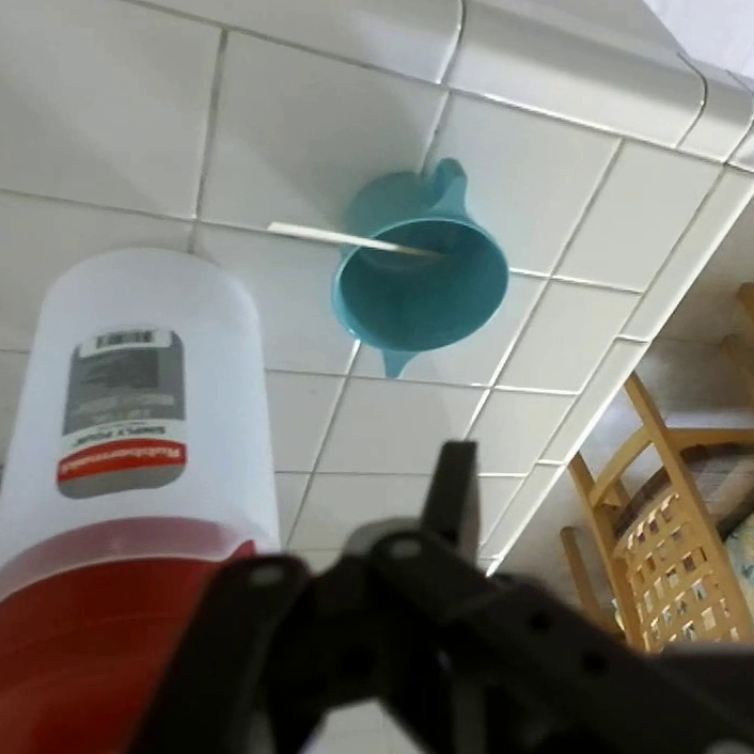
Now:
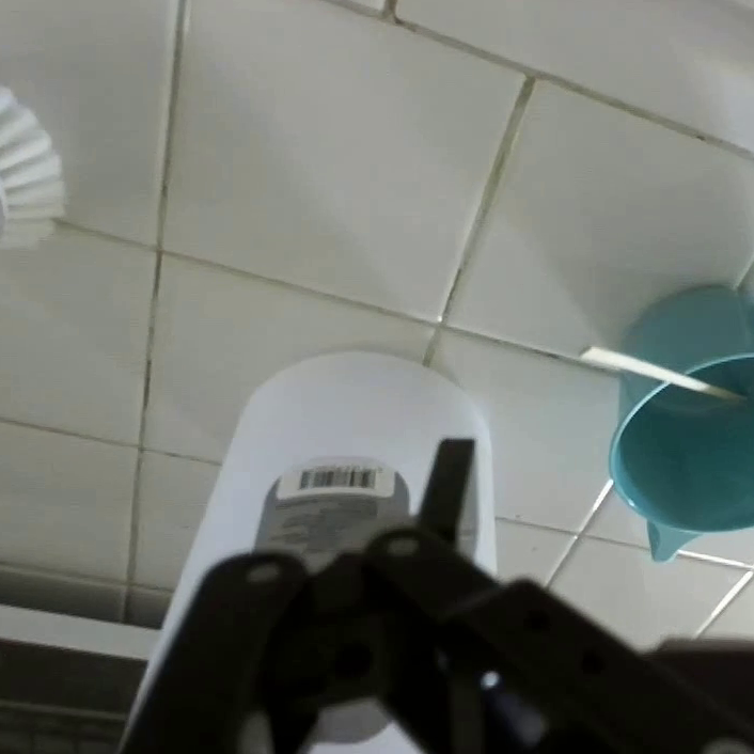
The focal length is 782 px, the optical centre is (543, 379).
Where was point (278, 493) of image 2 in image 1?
[80, 355]
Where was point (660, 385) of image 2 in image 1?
[355, 248]
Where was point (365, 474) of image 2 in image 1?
[147, 334]
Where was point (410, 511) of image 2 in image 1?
[187, 357]
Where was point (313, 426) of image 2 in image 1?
[102, 307]
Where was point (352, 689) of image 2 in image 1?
on the gripper
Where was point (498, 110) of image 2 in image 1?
[204, 54]
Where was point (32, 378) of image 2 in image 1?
out of view
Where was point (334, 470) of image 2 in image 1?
[122, 333]
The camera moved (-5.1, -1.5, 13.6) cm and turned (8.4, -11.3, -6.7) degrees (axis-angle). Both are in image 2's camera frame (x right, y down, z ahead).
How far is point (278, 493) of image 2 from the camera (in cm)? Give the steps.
In image 1: (80, 355)
Lens distortion: small
Corrected for the turn = (80, 355) rotated by (-8.4, 11.3, 6.7) degrees = (267, 426)
Shift in y = 426 - 493 = -67 px
Pixels from centre = 426 - 379 = 47 px
Depth = (focal length × move down - pixels from centre × move ahead) / shift = (782 × (-1.5) - 47 × 13.6) / (-67) = (-1173 - 639.2) / (-67) = -1812.2 / (-67) = 27.0 cm
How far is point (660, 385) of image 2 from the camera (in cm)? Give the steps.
In image 1: (355, 248)
Lens distortion: small
Corrected for the turn = (355, 248) rotated by (-8.4, 11.3, 6.7) degrees = (523, 354)
Shift in x = 523 - 660 = -137 px
Pixels from centre = 523 - 543 = -20 px
Depth = (focal length × move right - pixels from centre × move ahead) / shift = (782 × (-5.1) - (-20) × 13.6) / (-137) = (-3988.2 - (-272)) / (-137) = -3716.2 / (-137) = 27.1 cm
